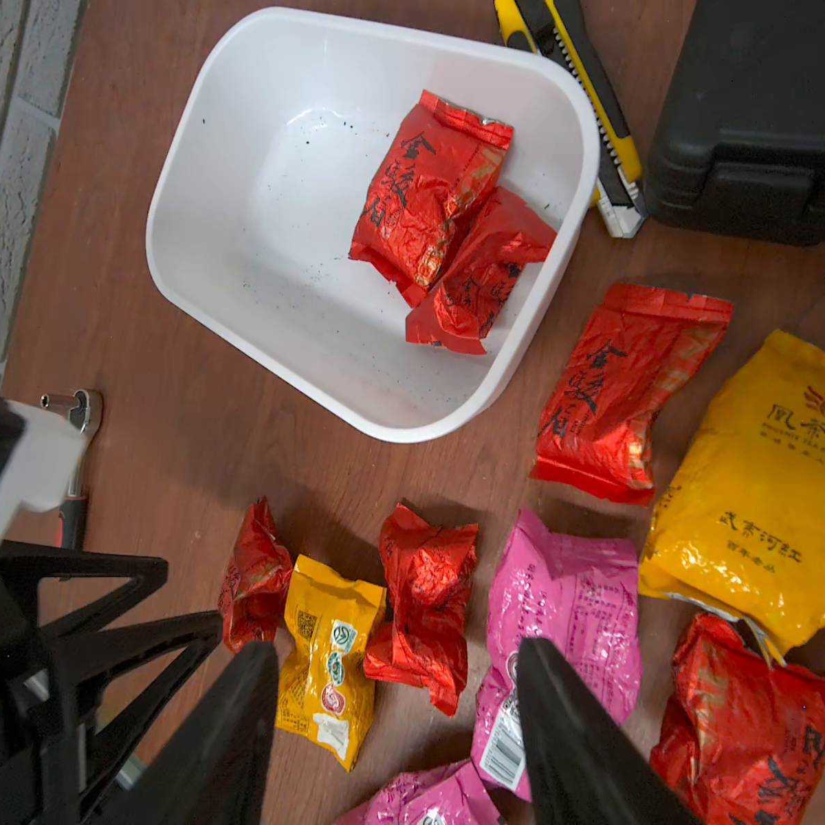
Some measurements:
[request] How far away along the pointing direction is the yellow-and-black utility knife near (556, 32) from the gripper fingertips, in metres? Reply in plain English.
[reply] The along-axis distance from the fingertips to the yellow-and-black utility knife near (556, 32) works out to 0.234 m.
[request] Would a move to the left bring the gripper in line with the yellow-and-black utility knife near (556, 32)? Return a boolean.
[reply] false
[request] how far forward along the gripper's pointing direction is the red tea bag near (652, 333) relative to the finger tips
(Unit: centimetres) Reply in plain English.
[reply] Along the gripper's pointing direction, the red tea bag near (652, 333) lies ahead of the fingertips by 13.4 cm.
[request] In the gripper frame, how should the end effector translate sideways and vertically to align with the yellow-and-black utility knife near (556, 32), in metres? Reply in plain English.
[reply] The alignment correction needed for the yellow-and-black utility knife near (556, 32) in the gripper frame is 0.079 m to the right and 0.143 m up.
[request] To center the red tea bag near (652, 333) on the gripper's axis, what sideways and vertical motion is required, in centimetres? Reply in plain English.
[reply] The in-plane displacement from the gripper axis to the red tea bag near (652, 333) amounts to 11.0 cm to the right and 2.3 cm up.
